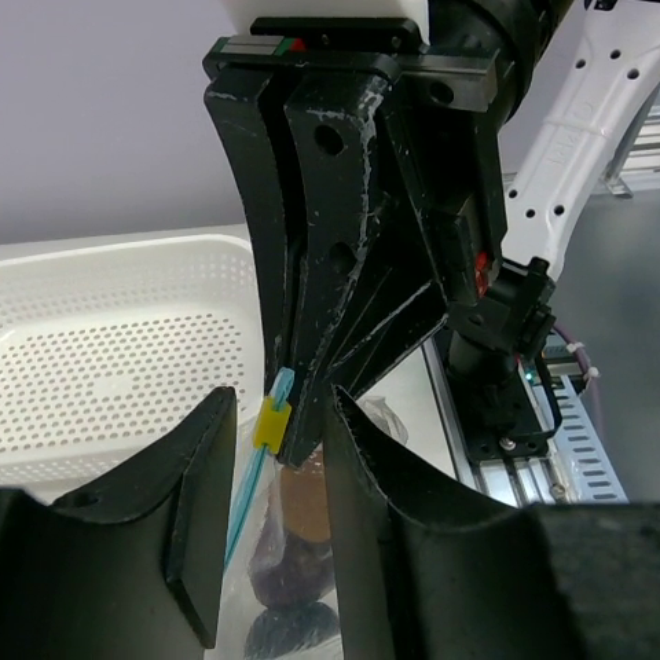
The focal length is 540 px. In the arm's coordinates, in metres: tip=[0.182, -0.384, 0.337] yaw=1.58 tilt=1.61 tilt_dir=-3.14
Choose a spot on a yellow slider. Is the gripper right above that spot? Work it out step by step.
Yellow slider: pixel (270, 425)
Spot straight below the gripper: (283, 429)
Gap right in the picture ≈ -0.004 m
Gap up in the picture ≈ 0.001 m
Picture right, in the arm's axes = (cos(yaw), sin(yaw)) = (cos(1.58), sin(1.58)) = (-0.009, 1.000)
Picture up, in the arm's axes = (-sin(yaw), cos(yaw)) = (-1.000, -0.009)
Move = gap right · picture right + gap up · picture up = -0.004 · (-0.009, 1.000) + 0.001 · (-1.000, -0.009) = (-0.001, -0.004) m
Target = tip + move = (0.182, -0.384) + (-0.001, -0.004) = (0.181, -0.388) m
Distance to move = √((-0.001)² + (-0.004)²) = 0.004 m
Lined up (within 0.02 m)? 0.004 < 0.02, so yes
